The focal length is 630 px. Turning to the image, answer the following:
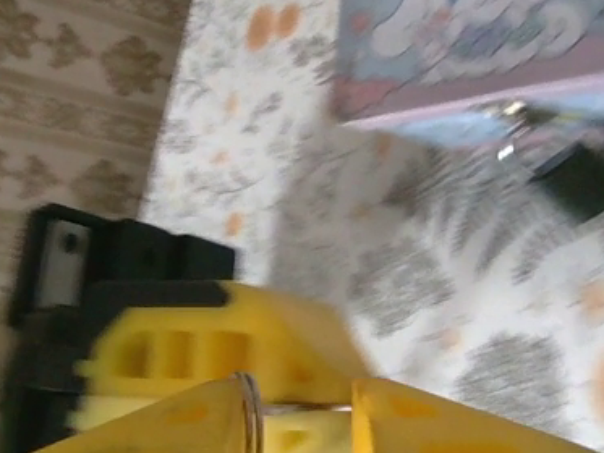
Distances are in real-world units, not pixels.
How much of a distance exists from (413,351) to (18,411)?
0.756 ft

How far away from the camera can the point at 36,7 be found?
0.62 m

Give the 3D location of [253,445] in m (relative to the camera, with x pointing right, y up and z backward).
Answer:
(-0.008, -0.034, -0.101)

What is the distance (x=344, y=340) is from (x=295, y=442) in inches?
0.97

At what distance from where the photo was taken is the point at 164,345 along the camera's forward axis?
0.14 m

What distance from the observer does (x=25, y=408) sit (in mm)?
150

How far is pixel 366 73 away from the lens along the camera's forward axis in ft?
0.94

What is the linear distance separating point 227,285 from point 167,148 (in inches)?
19.94

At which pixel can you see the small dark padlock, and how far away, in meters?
[583,177], 0.251 meters

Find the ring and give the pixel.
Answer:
(248, 447)

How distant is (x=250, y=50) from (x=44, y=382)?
1.357ft

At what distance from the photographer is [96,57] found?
0.66 m

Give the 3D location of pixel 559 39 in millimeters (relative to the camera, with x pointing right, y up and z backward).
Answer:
(87, 63, -209)

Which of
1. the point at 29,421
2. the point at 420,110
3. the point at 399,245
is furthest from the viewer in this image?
the point at 399,245

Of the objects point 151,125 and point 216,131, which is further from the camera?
point 151,125

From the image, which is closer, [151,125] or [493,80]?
[493,80]

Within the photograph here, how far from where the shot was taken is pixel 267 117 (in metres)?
0.48

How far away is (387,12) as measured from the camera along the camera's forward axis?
278mm

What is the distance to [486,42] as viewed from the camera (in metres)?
0.23
